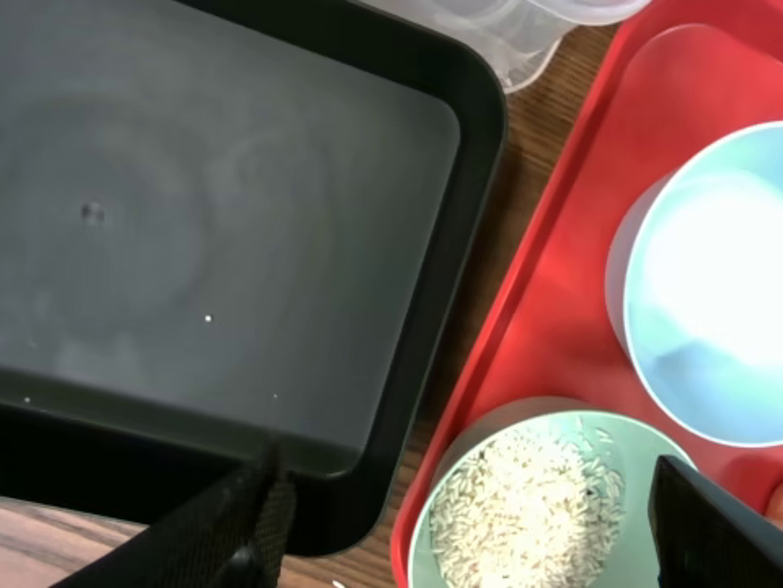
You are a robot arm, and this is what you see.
Operator: Would swinging the camera right bring the black tray at <225, 154> closer to the middle of the image?
Robot: no
Operator: To push the pale blue bowl at <775, 263> off the nearer of the photo's left and right edges, which side of it do I poke, right or left?
Robot: left
